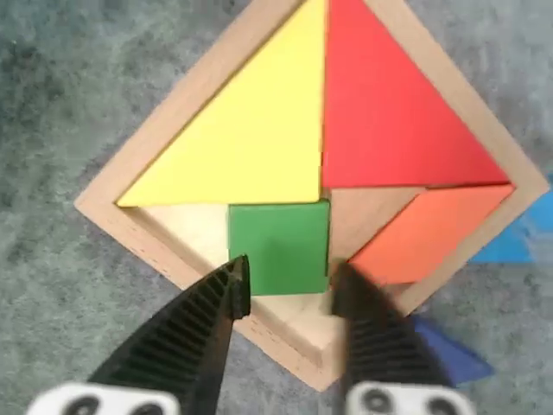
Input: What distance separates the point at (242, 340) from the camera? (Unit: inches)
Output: Approx. 6.4 in
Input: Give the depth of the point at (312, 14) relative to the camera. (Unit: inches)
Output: Approx. 4.9 in
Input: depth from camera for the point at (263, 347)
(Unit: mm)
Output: Approx. 154 mm
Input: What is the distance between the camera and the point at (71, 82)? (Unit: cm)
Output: Approx. 13.0 cm
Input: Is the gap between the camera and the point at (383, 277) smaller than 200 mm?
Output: Yep
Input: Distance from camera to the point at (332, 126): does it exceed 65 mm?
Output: Yep
